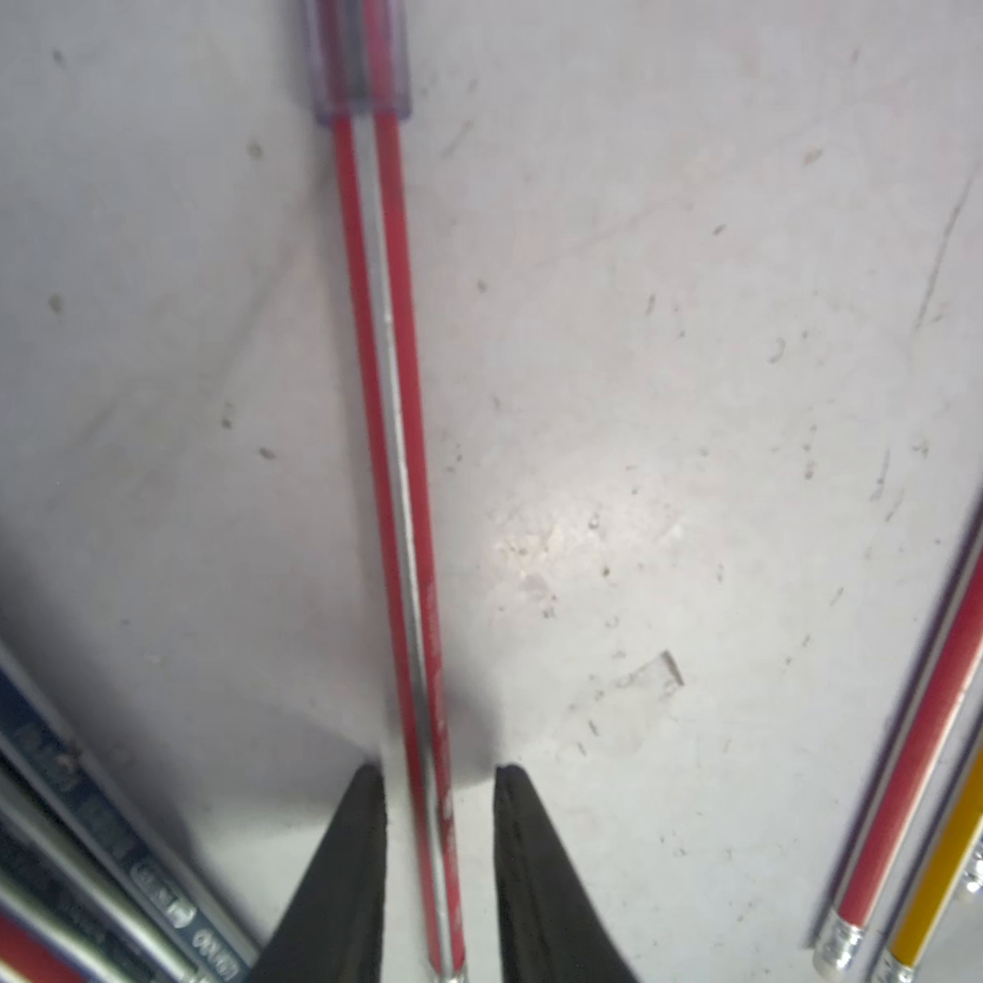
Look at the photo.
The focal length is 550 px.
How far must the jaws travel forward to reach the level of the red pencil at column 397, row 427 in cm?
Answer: 0.8cm
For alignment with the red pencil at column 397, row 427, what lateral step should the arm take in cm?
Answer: left: 0.7cm
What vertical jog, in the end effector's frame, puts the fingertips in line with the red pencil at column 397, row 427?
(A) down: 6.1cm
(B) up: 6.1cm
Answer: B
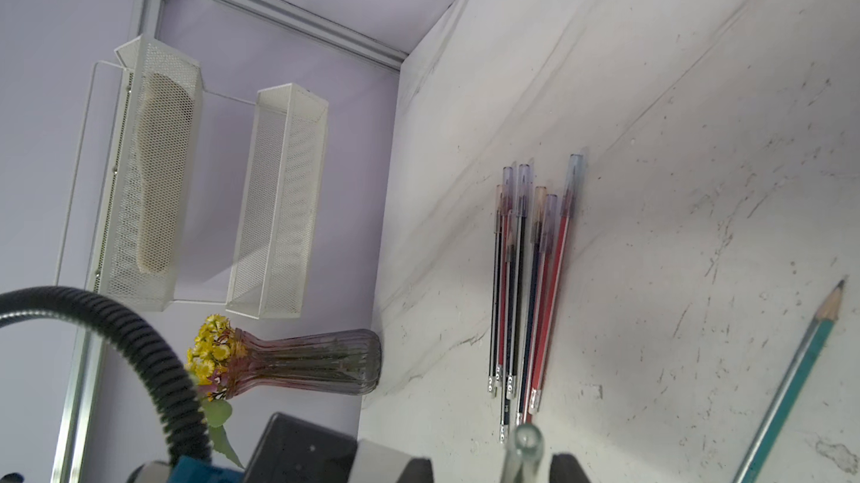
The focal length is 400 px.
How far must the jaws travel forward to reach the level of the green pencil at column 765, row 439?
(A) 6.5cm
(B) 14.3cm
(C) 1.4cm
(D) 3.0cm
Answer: A
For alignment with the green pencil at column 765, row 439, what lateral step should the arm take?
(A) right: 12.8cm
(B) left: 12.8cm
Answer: A
